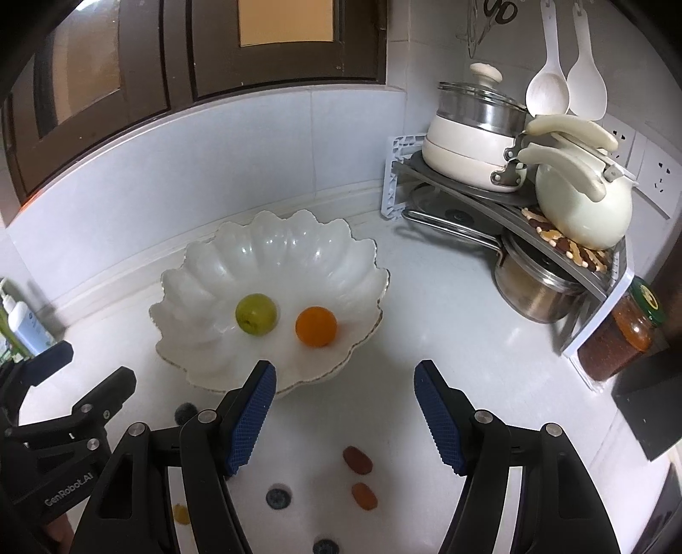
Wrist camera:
For the orange near (316, 324) to get to the blueberry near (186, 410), it must be dragged across the image to the left.
The orange near (316, 324) is the target; the vertical direction the blueberry needs to travel in the image is up.
If the robot picked up the white scalloped bowl near (297, 260), it would carry it to the blueberry by moving it to the left in the frame.
For the white scalloped bowl near (297, 260) versus the blueberry in the camera frame, the vertical direction is up.
